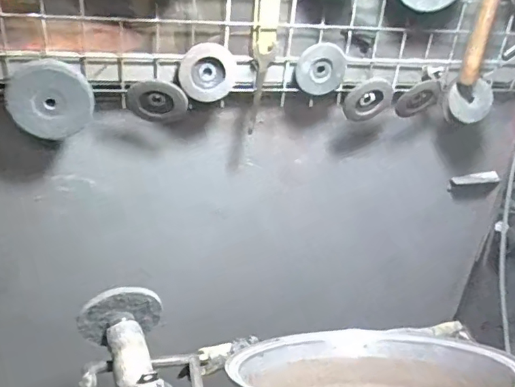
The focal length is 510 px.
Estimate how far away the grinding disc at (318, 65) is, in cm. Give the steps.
Edge pixels: (321, 42), (321, 95)
Actual span ≈ 9.2 cm
Apparent span = 95 - 42 = 53 px
Distance = focal length · actual span / apparent span = 510 · 9.2 / 53 = 88.5 cm
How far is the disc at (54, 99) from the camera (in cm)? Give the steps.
Edge pixels: (4, 99), (94, 99)
Actual span ≈ 13.8 cm
Apparent span = 94 - 4 = 90 px
Distance = focal length · actual span / apparent span = 510 · 13.8 / 90 = 78.2 cm
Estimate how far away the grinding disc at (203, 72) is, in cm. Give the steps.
Edge pixels: (207, 42), (207, 103)
Actual span ≈ 10.0 cm
Apparent span = 103 - 42 = 61 px
Distance = focal length · actual span / apparent span = 510 · 10.0 / 61 = 83.6 cm
